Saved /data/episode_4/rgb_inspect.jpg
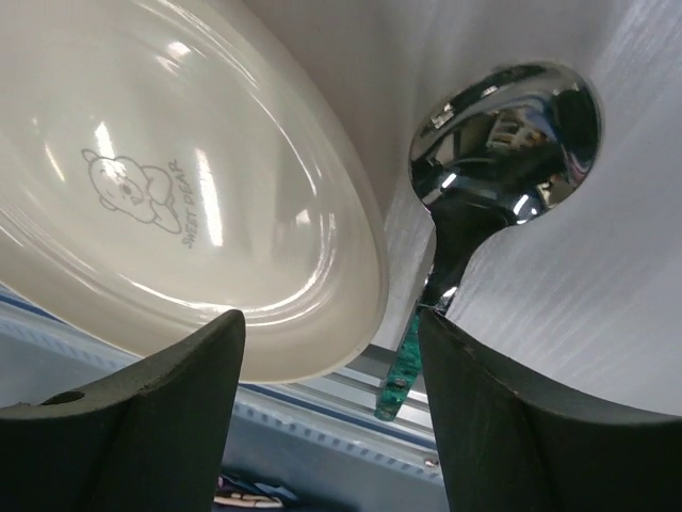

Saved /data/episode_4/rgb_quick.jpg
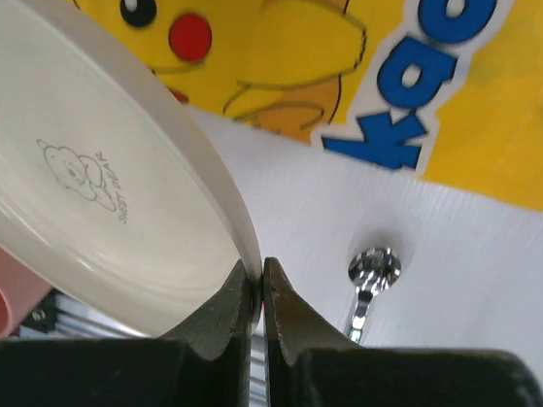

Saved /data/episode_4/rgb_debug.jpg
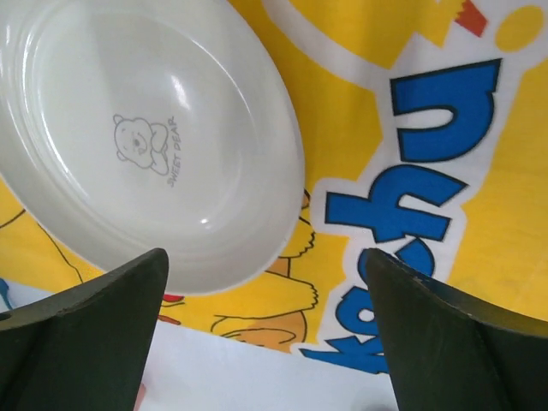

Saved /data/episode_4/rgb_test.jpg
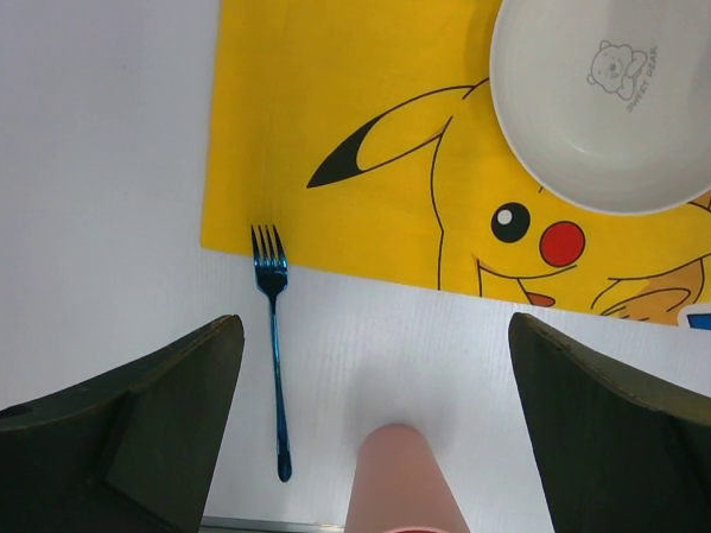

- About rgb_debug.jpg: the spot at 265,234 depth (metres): 0.194
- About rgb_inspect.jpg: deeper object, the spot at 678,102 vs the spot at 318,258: spot at 318,258
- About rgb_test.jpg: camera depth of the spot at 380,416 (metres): 0.372
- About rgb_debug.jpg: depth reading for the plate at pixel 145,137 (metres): 0.194
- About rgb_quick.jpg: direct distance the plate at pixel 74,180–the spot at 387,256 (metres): 0.233
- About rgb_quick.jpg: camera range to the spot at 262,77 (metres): 0.278
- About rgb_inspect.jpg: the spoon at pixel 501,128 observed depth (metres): 0.091
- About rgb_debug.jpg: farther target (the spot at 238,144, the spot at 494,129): spot at 238,144
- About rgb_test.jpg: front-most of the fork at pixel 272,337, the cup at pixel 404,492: cup
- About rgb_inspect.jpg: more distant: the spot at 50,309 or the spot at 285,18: spot at 50,309
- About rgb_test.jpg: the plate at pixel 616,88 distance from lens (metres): 0.314
